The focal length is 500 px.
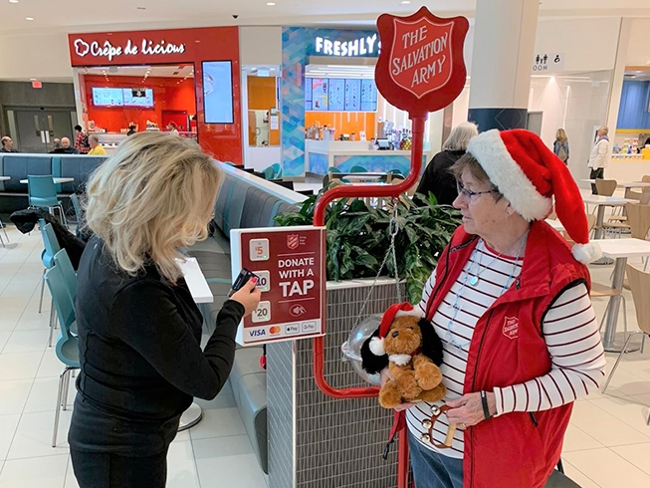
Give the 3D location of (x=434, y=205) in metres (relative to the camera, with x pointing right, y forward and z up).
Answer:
(0.52, 2.38, 0.18)

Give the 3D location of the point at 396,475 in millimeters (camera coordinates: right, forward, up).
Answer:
(335, 2325, -1082)

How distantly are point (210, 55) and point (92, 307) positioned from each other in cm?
1234

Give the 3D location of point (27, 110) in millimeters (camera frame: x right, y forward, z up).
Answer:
(-9128, 15304, 4106)

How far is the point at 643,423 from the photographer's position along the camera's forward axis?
319 cm

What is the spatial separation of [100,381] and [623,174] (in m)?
13.1

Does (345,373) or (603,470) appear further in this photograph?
(603,470)

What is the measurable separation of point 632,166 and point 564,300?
12.6 meters

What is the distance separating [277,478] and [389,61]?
1930 mm

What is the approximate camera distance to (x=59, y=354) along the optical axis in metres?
2.73

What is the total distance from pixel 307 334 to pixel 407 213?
2.82 ft

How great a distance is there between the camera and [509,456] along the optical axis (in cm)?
130

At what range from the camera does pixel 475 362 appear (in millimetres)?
1302

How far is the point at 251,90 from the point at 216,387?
12712 millimetres

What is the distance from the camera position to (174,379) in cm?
123

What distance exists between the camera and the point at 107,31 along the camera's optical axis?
12.7 metres

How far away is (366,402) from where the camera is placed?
7.19ft

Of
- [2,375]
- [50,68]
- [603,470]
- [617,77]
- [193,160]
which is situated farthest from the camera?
[50,68]

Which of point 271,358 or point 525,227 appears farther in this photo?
point 271,358

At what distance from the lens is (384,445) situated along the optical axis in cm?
228

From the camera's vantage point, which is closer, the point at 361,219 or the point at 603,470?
the point at 361,219

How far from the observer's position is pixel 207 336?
148 inches

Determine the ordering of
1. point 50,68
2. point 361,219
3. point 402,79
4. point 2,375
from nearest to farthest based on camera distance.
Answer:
point 402,79, point 361,219, point 2,375, point 50,68
